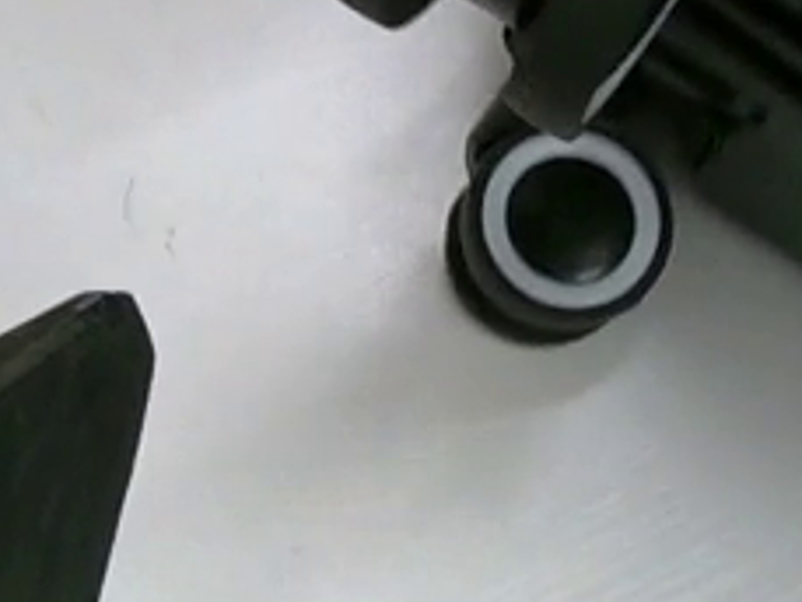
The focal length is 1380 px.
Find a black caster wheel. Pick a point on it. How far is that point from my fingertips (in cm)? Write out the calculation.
Where the fingertips would meet: pixel (466, 331), depth ≈ 14.9 cm
Black caster wheel: pixel (558, 229), depth ≈ 34.6 cm
Ahead = object depth - fingertip depth = 34.6 - 14.9 = 19.7 cm
Right of the fingertips ≈ 1.5 cm
Down from the fingertips ≈ -0.4 cm
Distance = √(ahead² + right² + down²) = √(19.7² + 1.5² + (-0.4)²) = 19.8 cm
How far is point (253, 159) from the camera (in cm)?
38.4
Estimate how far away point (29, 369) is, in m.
0.122
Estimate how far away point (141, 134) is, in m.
0.384
